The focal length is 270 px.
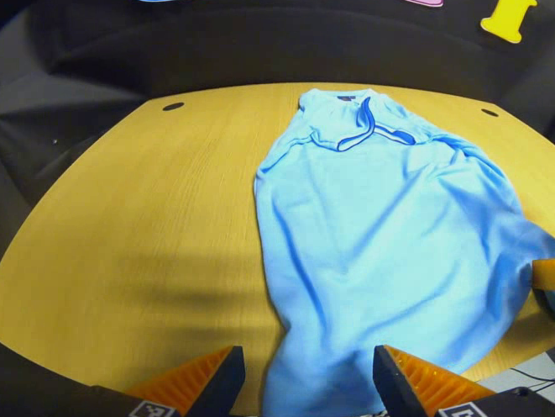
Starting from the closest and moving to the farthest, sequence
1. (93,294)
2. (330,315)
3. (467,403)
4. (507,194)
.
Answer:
(467,403) < (330,315) < (93,294) < (507,194)

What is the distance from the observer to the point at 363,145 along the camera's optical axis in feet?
1.106

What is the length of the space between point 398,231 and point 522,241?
13.3 centimetres

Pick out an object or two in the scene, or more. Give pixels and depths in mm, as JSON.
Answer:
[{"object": "wooden table", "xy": [136, 226], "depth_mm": 251}]

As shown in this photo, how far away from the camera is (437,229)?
0.212 metres

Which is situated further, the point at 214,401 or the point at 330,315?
the point at 330,315

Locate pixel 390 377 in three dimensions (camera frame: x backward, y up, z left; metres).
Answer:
(-0.089, -0.084, -0.048)

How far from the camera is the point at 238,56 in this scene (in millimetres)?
574

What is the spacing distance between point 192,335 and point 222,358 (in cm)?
5.7

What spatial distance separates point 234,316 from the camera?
0.170m

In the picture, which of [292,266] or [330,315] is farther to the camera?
[292,266]

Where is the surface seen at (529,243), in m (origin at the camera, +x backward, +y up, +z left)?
(-0.170, -0.031, -0.238)

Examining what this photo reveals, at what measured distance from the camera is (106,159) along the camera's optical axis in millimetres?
393

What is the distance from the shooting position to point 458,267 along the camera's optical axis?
0.177 meters

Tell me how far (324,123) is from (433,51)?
0.483 metres

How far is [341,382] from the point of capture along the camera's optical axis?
0.406 ft

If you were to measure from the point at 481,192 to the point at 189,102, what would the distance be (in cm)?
61.6

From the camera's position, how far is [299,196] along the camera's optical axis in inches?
10.10
